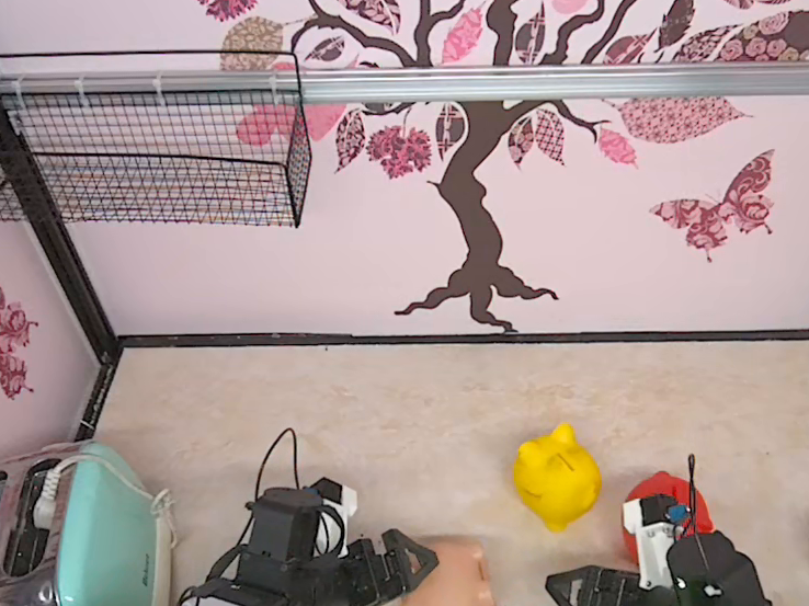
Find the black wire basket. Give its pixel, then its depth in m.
(102, 161), 1.233 m
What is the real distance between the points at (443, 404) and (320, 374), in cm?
19.7
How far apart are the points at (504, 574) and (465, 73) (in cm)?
61.4
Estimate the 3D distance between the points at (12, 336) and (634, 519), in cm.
81.4
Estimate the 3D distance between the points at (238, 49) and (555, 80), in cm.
37.5
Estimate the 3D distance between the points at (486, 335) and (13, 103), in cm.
70.1
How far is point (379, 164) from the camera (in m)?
1.06
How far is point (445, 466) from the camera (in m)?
1.08
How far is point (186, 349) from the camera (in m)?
1.24
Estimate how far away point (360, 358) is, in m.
1.22
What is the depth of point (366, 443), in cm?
111.6
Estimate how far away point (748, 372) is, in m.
1.21
